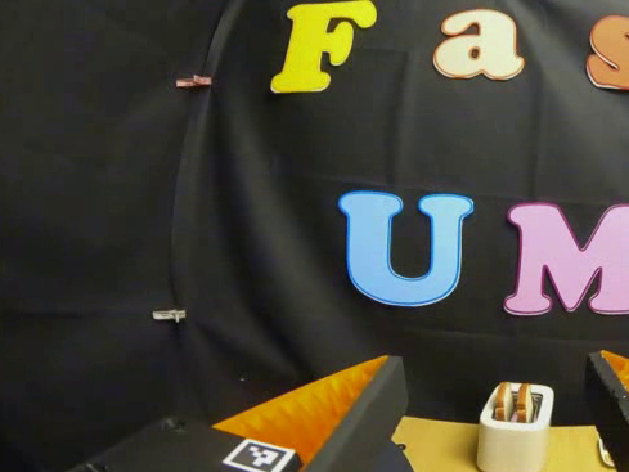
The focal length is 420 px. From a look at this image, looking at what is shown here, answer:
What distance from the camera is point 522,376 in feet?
2.879

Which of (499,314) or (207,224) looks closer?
(499,314)

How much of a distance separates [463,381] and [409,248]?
401 millimetres

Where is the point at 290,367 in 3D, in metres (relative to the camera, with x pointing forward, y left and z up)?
(1.139, 0.103, -0.413)

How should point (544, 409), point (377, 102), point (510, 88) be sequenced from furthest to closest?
point (377, 102), point (510, 88), point (544, 409)

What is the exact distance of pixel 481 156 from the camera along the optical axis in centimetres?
91.0

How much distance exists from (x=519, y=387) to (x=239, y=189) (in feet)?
2.945

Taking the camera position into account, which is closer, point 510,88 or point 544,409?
point 544,409

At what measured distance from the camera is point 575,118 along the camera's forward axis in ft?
2.641

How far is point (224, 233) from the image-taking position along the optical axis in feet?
3.950

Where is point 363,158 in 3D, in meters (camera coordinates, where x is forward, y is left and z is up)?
(1.037, -0.121, 0.219)

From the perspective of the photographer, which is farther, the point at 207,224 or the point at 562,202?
the point at 207,224

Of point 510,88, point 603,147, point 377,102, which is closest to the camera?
point 603,147

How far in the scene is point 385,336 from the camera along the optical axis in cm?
101.5

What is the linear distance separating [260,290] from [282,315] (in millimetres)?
97

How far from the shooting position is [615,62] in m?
0.745

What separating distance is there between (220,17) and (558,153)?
1.204 metres

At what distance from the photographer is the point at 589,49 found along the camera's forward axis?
0.779m

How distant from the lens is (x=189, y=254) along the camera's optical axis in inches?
47.04

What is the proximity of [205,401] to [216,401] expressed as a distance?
0.037 metres

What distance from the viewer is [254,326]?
116.8 cm

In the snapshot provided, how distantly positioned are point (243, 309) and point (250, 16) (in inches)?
40.61

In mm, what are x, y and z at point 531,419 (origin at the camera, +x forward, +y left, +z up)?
(635, -349, -410)
